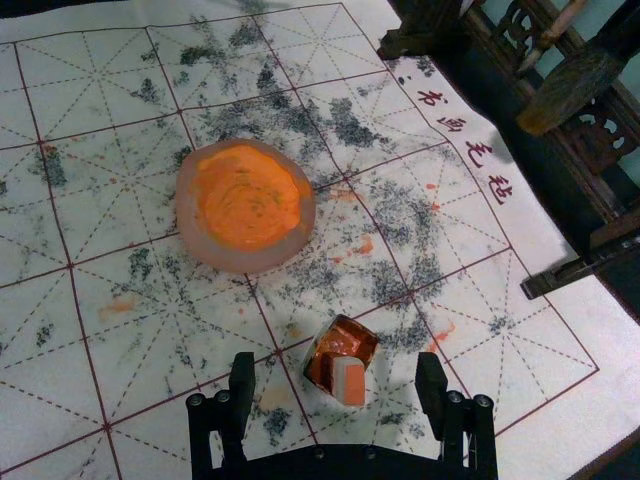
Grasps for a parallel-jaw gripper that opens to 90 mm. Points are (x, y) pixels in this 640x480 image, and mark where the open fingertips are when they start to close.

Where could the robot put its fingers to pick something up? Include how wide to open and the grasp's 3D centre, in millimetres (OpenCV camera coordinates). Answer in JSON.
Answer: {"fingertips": [[298, 348], [369, 409]], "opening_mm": 48, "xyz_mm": [8, 73, 207]}

